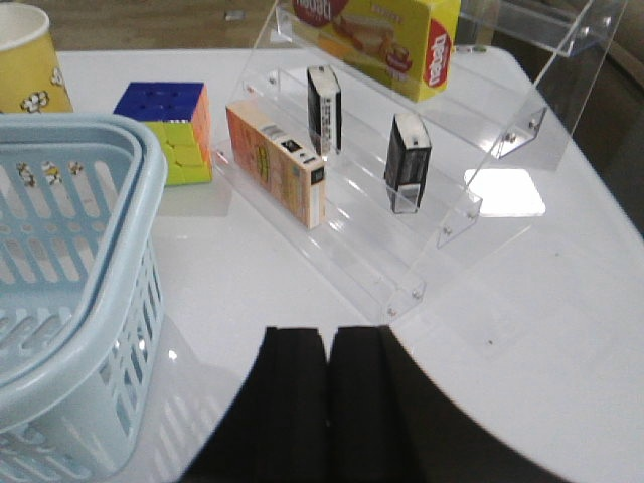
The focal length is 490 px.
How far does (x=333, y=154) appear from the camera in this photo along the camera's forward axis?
0.512 meters

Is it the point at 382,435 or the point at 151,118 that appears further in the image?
the point at 151,118

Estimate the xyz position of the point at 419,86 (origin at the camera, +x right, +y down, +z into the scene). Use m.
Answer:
(0.088, -0.127, 0.439)

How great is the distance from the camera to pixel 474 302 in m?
0.474

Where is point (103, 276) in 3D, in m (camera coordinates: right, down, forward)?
(-0.111, 0.024, 0.257)

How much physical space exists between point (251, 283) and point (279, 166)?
12.5 centimetres

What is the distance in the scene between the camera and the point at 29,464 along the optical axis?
309 mm

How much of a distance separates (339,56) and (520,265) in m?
0.281

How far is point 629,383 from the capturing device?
415mm

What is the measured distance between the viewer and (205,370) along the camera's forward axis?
1.384ft

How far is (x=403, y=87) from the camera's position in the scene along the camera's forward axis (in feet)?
1.494

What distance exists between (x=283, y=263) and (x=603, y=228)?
1.150 ft

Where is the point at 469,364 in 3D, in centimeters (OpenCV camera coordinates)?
(12.9, 11.6, 42.7)

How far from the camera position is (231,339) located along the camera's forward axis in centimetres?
44.4

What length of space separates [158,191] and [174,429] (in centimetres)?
19.1

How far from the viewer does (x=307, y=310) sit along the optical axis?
466 millimetres

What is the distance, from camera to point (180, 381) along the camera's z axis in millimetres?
415

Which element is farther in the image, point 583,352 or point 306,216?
point 306,216

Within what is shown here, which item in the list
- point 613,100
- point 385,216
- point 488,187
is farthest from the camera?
point 613,100

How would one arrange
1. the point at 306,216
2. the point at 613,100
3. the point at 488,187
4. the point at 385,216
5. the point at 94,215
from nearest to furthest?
the point at 94,215
the point at 306,216
the point at 385,216
the point at 488,187
the point at 613,100

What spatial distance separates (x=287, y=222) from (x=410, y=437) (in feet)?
1.572

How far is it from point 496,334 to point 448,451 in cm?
40.9

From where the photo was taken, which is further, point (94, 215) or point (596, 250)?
point (596, 250)
